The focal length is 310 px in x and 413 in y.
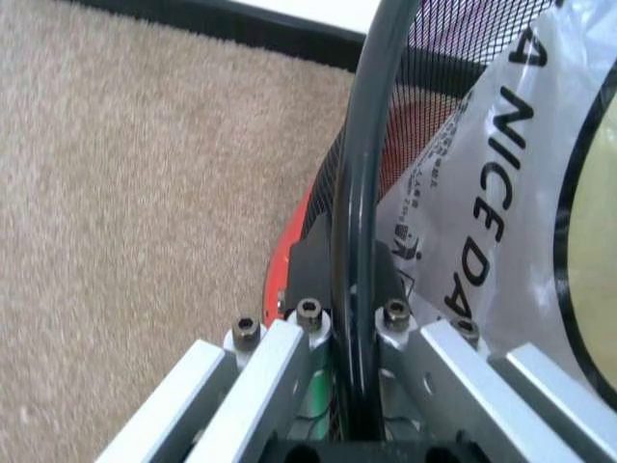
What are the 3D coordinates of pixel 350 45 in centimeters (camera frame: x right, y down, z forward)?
(5.6, -18.6, 41.1)

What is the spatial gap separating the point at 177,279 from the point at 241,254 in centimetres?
7.5

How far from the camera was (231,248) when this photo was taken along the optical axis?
373mm

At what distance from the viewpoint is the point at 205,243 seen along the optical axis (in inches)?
14.53

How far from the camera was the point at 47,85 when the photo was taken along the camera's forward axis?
37.4 centimetres

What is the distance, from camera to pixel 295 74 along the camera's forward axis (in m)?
0.430

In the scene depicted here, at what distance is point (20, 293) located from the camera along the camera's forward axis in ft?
1.086

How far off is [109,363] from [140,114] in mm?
222

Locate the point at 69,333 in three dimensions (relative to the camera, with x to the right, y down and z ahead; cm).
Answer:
(-25.8, 8.0, 33.3)

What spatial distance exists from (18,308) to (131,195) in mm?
143

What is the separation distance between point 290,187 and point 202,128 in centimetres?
12.5

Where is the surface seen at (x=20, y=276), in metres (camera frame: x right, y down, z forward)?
(-0.312, 0.035, 0.334)

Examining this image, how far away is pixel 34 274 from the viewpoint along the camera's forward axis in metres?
0.336

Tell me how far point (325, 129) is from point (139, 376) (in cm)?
31.5

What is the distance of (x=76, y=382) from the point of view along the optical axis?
32.8cm

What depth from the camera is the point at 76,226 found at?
1.148 ft

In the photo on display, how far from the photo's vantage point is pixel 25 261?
1.103ft

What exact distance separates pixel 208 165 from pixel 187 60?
0.379 feet
